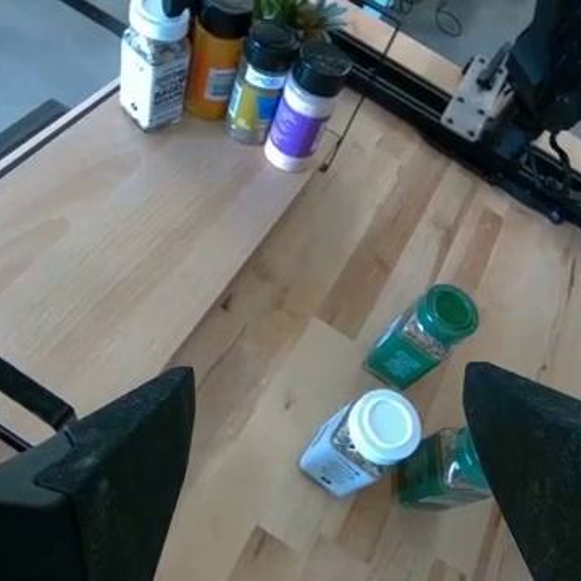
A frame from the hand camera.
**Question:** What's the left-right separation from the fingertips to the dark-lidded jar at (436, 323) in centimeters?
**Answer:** 10.5 centimetres to the right

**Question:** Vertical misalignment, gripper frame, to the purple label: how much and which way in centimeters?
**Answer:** 3.5 centimetres up

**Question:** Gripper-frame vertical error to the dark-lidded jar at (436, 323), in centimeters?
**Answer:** 9.3 centimetres down

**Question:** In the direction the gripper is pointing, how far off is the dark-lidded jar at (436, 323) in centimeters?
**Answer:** 25.3 centimetres

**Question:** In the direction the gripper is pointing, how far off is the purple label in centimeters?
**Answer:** 38.2 centimetres

